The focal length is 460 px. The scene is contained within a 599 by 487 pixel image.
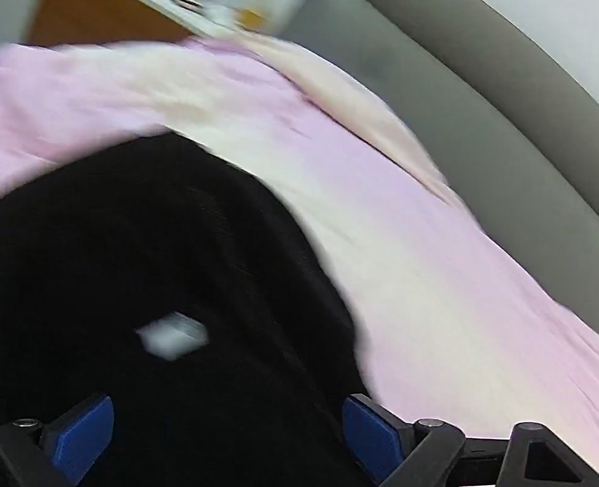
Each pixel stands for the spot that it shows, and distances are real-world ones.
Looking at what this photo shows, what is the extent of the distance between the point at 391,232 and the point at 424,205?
0.20 meters

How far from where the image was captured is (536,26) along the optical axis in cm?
112.7

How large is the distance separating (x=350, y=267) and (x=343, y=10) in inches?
38.29

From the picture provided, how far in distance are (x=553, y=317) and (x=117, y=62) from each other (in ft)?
2.87

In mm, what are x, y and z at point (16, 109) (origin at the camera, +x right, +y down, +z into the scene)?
(-270, -140, 372)

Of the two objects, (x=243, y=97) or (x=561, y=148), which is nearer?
(x=243, y=97)

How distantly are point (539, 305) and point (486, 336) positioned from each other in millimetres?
287

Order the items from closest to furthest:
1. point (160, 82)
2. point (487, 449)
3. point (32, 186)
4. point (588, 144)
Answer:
point (487, 449), point (32, 186), point (160, 82), point (588, 144)

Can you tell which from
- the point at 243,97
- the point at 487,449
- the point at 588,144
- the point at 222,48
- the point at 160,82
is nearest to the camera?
the point at 487,449

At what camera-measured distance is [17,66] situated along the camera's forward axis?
40.0 centimetres

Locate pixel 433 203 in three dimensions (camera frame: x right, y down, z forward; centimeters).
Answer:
(25.9, -7.9, 85.0)

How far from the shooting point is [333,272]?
493 mm

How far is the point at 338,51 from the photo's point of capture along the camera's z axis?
1190 millimetres

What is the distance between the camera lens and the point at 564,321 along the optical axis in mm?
809

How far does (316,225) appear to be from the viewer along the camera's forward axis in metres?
0.54

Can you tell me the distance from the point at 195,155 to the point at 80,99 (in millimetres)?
234

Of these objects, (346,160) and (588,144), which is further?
(588,144)

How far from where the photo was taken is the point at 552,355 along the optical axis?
2.347 ft

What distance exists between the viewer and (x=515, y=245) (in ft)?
3.43

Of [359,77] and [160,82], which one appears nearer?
[160,82]

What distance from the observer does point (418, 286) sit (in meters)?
0.59

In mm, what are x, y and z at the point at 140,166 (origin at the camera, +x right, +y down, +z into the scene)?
(-91, -47, 253)

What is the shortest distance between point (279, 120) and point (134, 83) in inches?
11.09
